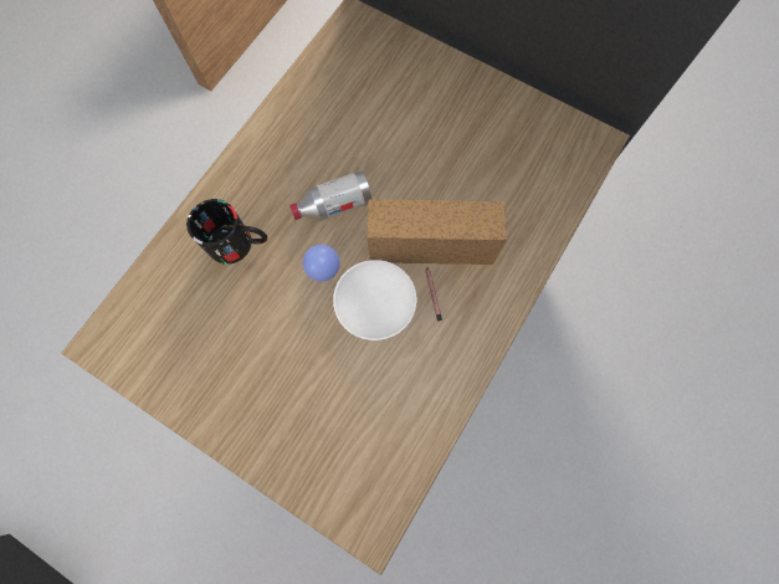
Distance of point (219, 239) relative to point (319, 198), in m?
0.213 m
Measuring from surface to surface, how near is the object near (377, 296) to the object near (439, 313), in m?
0.039 m
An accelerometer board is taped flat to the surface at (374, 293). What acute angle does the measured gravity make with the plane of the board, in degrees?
90°
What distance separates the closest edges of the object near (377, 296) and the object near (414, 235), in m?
0.008 m
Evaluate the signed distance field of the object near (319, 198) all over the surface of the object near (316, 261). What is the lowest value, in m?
0.054 m
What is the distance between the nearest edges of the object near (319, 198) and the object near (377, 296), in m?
0.109 m
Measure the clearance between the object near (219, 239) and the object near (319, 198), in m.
0.061 m
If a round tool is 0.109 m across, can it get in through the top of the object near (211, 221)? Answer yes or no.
no
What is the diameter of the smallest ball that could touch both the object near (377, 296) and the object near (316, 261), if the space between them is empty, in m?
0.013 m
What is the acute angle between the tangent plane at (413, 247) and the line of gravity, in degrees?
0°
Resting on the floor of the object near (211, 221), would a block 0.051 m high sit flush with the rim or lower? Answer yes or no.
yes
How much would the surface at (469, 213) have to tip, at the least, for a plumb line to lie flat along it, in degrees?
90°
